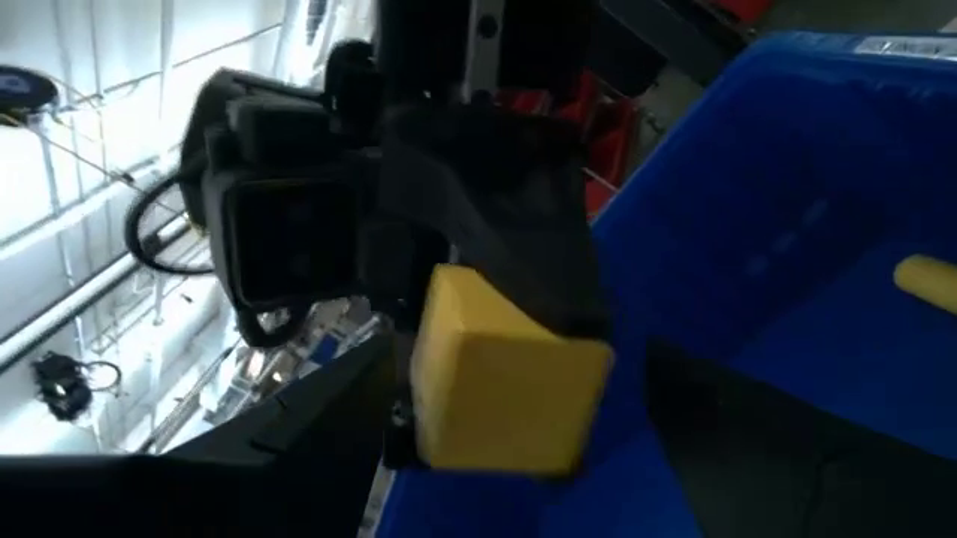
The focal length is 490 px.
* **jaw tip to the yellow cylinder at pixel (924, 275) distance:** 14 in.
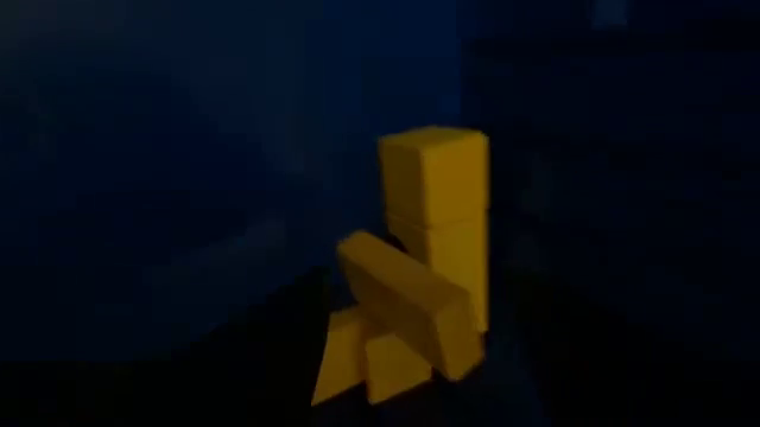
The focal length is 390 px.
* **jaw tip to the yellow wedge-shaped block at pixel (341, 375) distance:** 2 in.
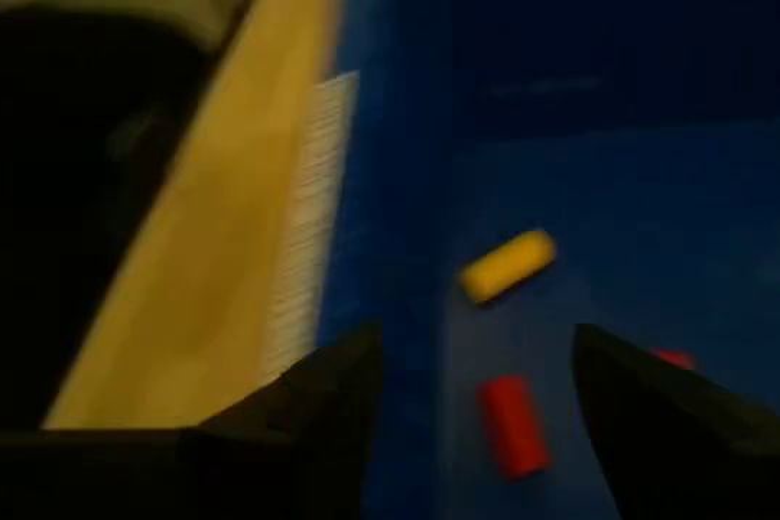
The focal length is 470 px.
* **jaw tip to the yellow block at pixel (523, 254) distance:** 9 in.
